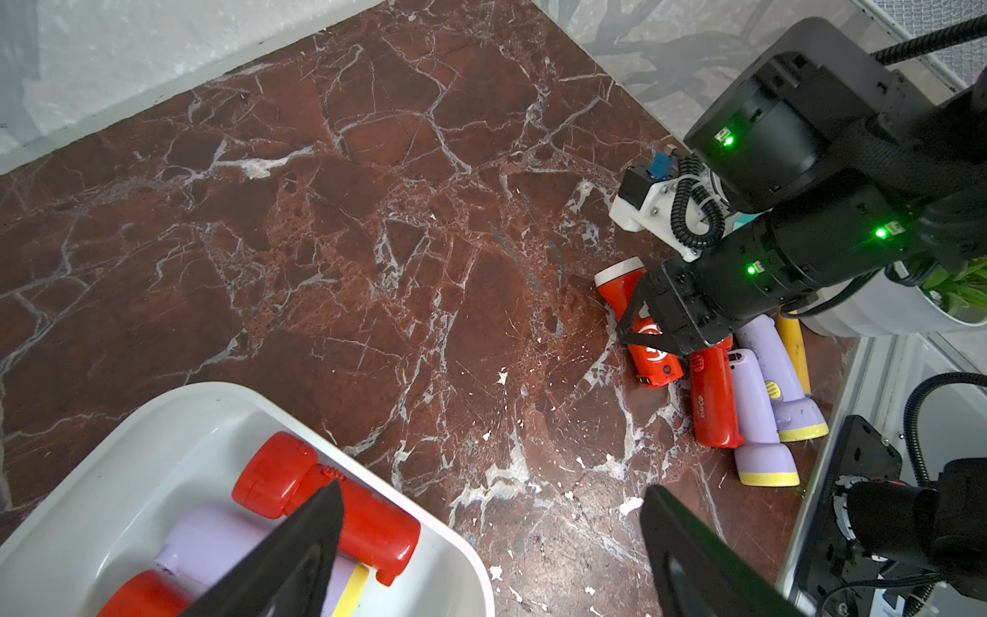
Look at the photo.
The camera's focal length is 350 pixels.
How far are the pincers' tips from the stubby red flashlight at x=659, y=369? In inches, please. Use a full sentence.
The stubby red flashlight at x=659, y=369 sits 11.3 inches from the gripper's fingertips.
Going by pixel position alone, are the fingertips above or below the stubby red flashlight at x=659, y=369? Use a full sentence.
In the image, the fingertips are below the stubby red flashlight at x=659, y=369.
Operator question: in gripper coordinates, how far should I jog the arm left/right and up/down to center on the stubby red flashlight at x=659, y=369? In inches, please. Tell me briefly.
It's 6.4 inches right and 4.4 inches down.
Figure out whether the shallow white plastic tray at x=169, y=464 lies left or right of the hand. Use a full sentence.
To bring the tool in line with the shallow white plastic tray at x=169, y=464, nudge it left.
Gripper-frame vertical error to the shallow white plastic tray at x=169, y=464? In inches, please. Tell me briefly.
You'd move 4.3 inches down.
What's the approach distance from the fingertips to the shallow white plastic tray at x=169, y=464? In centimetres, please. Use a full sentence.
Counting only the direction the gripper points, the shallow white plastic tray at x=169, y=464 is ahead of the jaw tips by 10.4 centimetres.
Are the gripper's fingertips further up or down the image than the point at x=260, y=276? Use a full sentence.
In the image, the gripper's fingertips appear further down.
